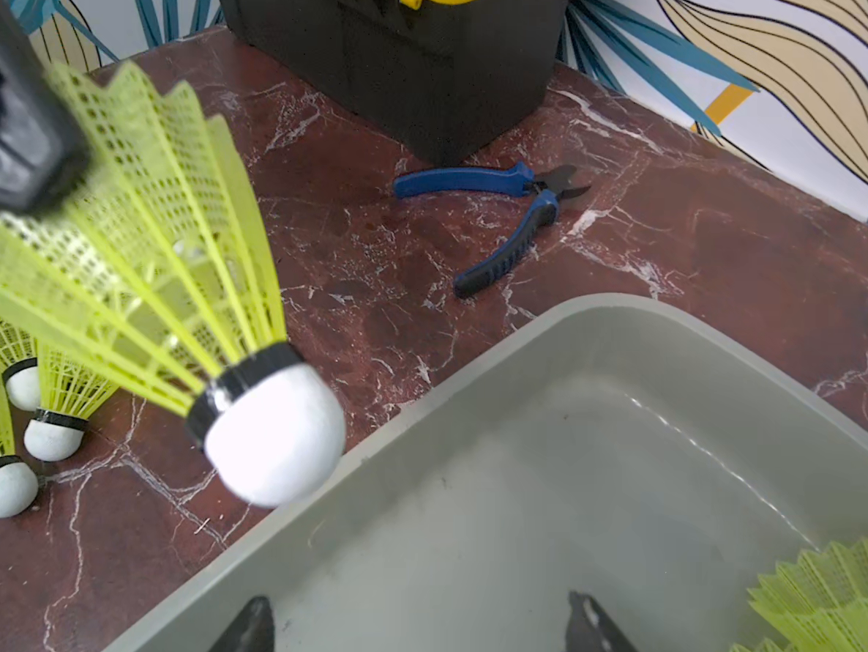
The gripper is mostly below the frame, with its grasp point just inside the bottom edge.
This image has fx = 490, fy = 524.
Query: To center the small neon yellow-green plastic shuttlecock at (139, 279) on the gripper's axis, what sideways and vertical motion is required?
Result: The alignment correction needed for the small neon yellow-green plastic shuttlecock at (139, 279) in the gripper frame is 5.1cm left and 5.7cm up.
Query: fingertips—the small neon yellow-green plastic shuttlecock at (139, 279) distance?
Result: The small neon yellow-green plastic shuttlecock at (139, 279) is 8.0cm away.
